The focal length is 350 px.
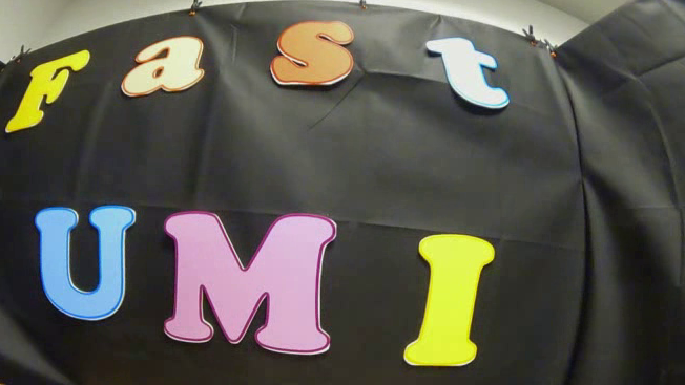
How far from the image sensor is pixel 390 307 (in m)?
0.604

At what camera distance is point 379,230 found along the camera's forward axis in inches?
25.32

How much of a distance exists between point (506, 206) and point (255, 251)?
535mm

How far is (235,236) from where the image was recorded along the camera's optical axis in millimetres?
625

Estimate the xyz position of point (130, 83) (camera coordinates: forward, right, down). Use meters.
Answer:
(0.728, -0.538, -0.368)

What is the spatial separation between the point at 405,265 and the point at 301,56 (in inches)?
23.37

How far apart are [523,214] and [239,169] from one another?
0.615 meters

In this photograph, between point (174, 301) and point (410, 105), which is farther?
point (410, 105)

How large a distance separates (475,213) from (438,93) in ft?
1.039

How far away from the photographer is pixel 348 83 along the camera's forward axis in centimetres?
73.7

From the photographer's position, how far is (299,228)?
635 millimetres

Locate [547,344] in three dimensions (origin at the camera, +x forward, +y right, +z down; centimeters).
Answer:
(58.9, 48.9, 35.4)

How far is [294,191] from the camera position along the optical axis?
0.656m

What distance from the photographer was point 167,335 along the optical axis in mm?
578

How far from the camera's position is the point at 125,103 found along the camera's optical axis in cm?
71.3

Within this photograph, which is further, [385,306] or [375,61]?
[375,61]

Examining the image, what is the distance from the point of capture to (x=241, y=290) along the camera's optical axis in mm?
598

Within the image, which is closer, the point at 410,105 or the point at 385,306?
the point at 385,306

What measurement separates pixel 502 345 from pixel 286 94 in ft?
2.558

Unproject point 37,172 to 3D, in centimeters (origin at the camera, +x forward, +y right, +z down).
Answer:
(64.8, -82.9, -12.6)

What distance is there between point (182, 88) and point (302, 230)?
499 mm
